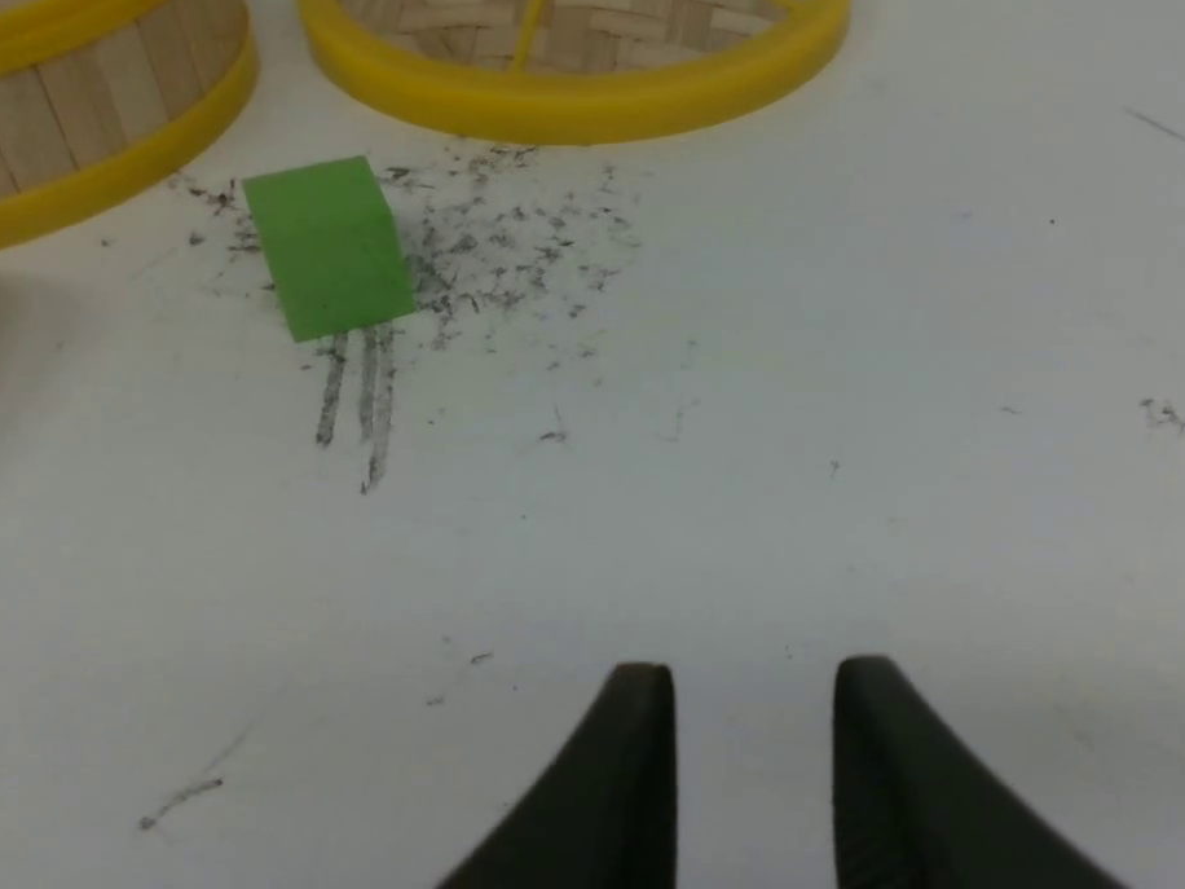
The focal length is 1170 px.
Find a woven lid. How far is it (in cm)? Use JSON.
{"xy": [643, 13], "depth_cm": 42.6}
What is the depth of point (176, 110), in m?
0.391
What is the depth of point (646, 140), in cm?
41.3
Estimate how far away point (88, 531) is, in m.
0.283
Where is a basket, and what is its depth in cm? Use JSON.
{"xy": [510, 49], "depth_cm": 41.3}
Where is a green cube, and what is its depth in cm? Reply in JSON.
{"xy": [321, 211], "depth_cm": 31.9}
